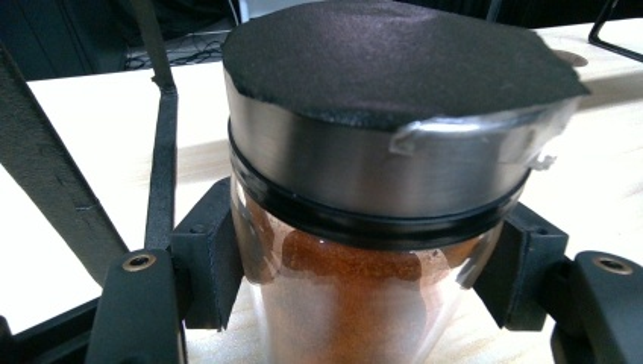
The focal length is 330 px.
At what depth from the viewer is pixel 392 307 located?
0.065m

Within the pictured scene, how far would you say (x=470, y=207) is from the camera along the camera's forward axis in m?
0.054

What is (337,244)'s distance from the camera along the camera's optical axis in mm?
56

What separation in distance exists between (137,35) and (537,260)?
6.946 ft

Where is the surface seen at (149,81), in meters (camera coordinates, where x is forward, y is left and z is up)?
(0.326, 0.172, 0.101)

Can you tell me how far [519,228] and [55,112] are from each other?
0.345 meters

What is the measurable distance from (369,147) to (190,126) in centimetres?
25.7

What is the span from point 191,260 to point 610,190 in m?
0.278

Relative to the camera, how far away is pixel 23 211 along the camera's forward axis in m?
0.191

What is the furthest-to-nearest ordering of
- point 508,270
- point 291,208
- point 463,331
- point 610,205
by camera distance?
point 610,205 → point 463,331 → point 508,270 → point 291,208

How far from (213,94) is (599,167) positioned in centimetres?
32.7

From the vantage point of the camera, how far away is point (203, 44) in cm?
185.4

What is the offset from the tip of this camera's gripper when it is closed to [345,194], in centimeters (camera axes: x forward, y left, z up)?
(-6.3, 0.6, 0.6)

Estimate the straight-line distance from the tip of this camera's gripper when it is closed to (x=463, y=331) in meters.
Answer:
0.087

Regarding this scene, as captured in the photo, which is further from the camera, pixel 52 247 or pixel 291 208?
pixel 52 247

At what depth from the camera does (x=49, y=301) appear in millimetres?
148

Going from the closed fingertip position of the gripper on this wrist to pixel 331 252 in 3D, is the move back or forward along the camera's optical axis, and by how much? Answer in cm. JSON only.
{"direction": "back", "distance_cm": 5.6}

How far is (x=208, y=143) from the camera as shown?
0.835 feet

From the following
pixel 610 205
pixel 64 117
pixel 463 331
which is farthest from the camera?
pixel 64 117

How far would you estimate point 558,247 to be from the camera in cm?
7.0

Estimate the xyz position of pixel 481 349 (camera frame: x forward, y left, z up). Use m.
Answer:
(0.139, -0.068, -0.071)

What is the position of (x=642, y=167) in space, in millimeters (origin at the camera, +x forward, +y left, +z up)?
(249, -244, 11)

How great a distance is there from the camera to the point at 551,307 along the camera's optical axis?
70 millimetres

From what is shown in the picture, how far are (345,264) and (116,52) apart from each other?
1.949 metres

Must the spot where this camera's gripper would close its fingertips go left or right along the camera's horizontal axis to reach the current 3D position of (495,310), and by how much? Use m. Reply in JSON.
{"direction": "right", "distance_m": 0.033}

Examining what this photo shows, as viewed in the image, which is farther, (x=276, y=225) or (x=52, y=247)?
(x=52, y=247)
